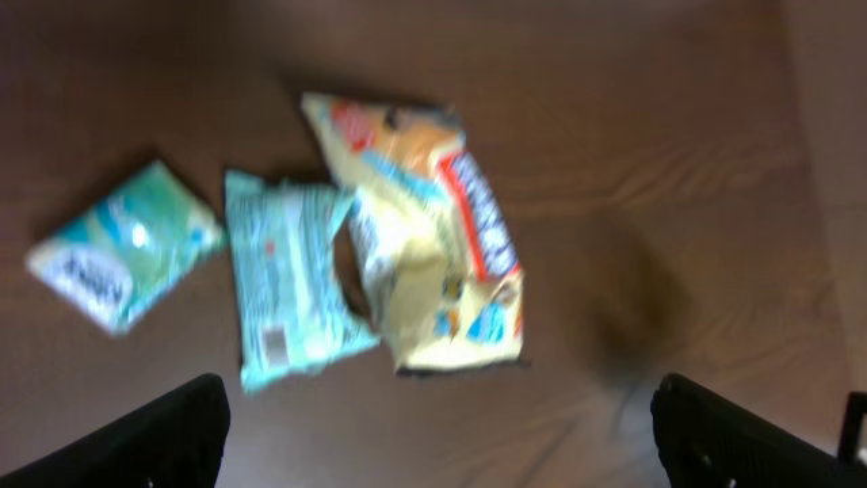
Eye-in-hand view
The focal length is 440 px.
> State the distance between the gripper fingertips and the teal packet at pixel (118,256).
about 20.4cm
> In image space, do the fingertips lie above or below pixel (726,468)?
above
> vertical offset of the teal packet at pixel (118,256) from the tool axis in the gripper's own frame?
3.0cm down
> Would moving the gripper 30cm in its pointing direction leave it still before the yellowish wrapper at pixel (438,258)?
no
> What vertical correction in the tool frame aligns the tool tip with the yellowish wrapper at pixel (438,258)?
6.4cm down
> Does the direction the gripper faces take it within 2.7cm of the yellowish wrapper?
no
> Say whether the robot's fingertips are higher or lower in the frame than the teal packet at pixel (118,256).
lower
